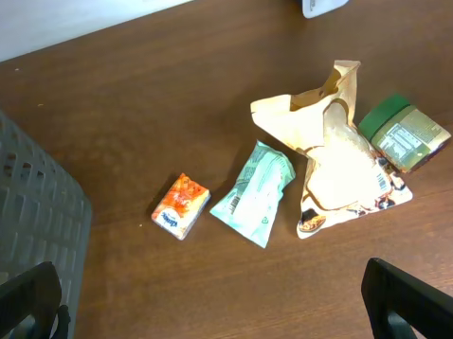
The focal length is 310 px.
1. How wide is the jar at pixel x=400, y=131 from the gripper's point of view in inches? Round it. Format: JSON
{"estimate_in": 3}
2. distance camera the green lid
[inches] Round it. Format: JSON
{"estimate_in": 15}
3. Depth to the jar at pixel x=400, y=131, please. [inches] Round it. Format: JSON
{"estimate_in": 14}
